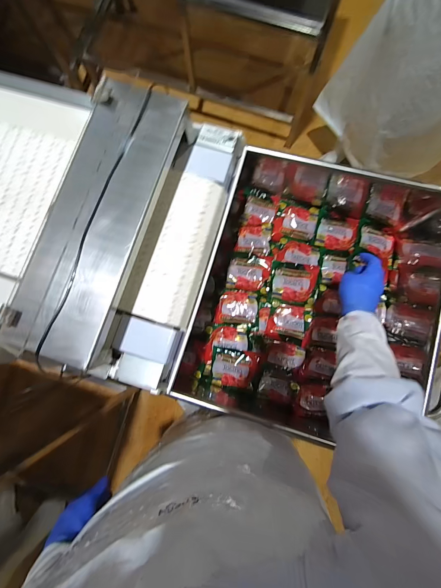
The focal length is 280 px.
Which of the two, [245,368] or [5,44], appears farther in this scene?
[5,44]

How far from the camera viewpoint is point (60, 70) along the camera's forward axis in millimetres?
1322

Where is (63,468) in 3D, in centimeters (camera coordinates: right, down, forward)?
(-71.9, 79.9, 127.1)

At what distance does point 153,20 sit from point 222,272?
5.525 ft

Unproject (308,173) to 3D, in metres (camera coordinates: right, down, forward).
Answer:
(0.285, -0.391, 0.898)

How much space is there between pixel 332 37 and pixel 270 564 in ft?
6.362

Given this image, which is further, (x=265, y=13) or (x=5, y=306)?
(x=265, y=13)

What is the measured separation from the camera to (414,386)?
1.139 feet

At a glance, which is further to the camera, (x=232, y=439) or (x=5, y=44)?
(x=5, y=44)

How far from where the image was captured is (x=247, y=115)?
4.610 ft

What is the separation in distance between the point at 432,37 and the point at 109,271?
89.4 cm

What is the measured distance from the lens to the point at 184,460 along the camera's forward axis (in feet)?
1.231

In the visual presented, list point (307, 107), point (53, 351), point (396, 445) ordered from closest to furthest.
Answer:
point (396, 445) → point (53, 351) → point (307, 107)

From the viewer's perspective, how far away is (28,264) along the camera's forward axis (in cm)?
44.6

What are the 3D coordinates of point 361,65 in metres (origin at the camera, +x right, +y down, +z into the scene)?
(0.462, -0.750, 0.913)

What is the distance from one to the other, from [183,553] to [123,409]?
1.116 meters

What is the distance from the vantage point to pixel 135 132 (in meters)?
0.472

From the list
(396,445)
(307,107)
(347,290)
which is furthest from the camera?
(307,107)

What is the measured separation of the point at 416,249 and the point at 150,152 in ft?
2.755

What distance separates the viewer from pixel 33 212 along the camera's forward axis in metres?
0.569

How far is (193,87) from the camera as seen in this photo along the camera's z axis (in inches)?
50.75

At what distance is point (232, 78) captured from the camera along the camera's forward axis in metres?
1.410

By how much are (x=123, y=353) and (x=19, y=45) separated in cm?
197.1
